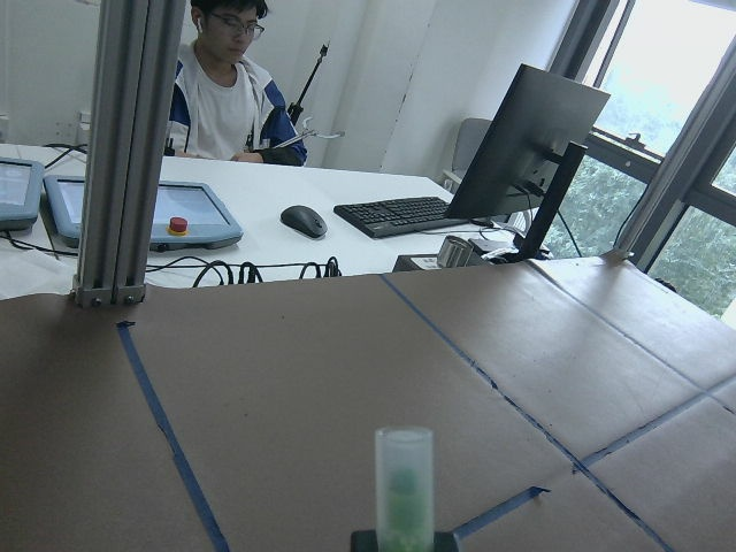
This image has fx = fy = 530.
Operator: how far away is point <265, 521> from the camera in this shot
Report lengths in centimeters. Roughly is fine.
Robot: Around 42 cm.
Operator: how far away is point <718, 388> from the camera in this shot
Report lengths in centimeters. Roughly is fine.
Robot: Around 89 cm.
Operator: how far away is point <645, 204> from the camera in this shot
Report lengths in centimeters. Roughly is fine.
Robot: Around 126 cm.
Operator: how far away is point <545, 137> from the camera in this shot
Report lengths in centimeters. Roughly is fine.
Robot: Around 117 cm.
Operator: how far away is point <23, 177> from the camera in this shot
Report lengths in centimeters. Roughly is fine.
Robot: Around 90 cm.
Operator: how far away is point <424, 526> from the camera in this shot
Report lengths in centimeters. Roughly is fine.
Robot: Around 15 cm.
